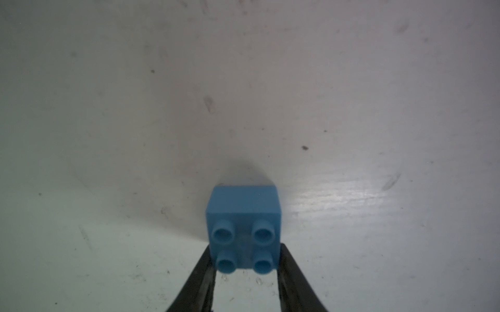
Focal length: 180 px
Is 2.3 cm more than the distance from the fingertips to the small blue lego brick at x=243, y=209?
No.
